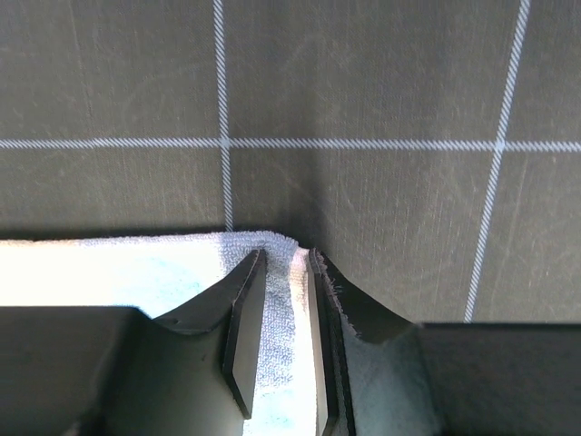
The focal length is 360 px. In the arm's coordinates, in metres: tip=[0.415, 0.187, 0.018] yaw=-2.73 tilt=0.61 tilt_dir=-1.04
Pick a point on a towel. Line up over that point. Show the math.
Towel: pixel (152, 274)
Spot straight below the gripper: (285, 260)
Error right in the picture ≈ -0.059 m
Error up in the picture ≈ -0.010 m
Picture right, in the arm's axes = (cos(yaw), sin(yaw)) = (cos(-2.73), sin(-2.73)) = (-0.916, -0.400)
Picture up, in the arm's axes = (-sin(yaw), cos(yaw)) = (0.400, -0.916)
Move = error right × picture right + error up × picture up = -0.059 × (-0.916, -0.400) + (-0.010) × (0.400, -0.916) = (0.050, 0.033) m
Goal = tip + move = (0.415, 0.187) + (0.050, 0.033) = (0.465, 0.220) m
Distance to move = √(0.050² + 0.033²) = 0.060 m
Lined up already (within 0.02 m)? 0.060 ≥ 0.02, so no
